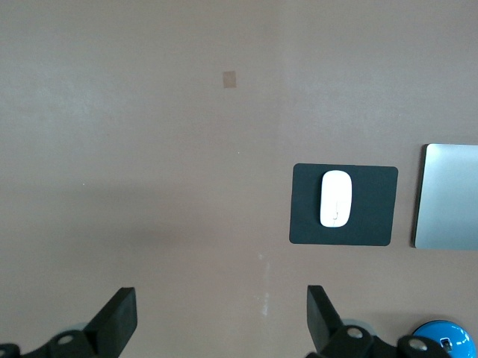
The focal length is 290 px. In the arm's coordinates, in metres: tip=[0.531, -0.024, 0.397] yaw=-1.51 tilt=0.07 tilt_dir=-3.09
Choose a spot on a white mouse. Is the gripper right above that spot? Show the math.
White mouse: at (336, 197)
Where the gripper would land: (236, 181)
Gap right in the image ≈ 0.192 m
Gap up in the image ≈ -0.030 m
Image right, in the arm's axes = (cos(yaw), sin(yaw)) = (cos(-1.51), sin(-1.51)) = (0.061, -0.998)
Image up, in the arm's axes = (-sin(yaw), cos(yaw)) = (0.998, 0.061)
Move = gap right × image right + gap up × image up = 0.192 × (0.061, -0.998) + (-0.030) × (0.998, 0.061) = (-0.018, -0.193) m
New position = tip + move = (0.531, -0.024) + (-0.018, -0.193) = (0.513, -0.217) m
Length of the move = √((-0.018)² + (-0.193)²) = 0.194 m
Lined up (within 0.02 m)? 0.194 ≥ 0.02, so no
